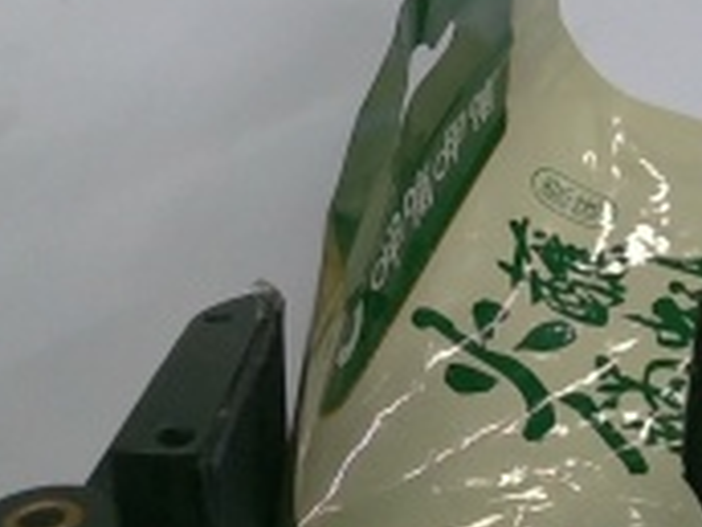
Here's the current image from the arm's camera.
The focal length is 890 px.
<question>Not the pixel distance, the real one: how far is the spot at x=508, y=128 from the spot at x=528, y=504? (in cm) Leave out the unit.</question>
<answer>7.7</answer>
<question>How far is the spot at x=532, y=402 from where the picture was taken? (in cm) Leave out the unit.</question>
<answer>13.7</answer>
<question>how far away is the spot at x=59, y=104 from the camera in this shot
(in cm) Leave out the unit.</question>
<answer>16.7</answer>
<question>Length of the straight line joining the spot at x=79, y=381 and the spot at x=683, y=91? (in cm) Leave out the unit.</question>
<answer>13.7</answer>
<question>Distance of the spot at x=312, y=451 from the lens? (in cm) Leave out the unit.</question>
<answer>12.8</answer>
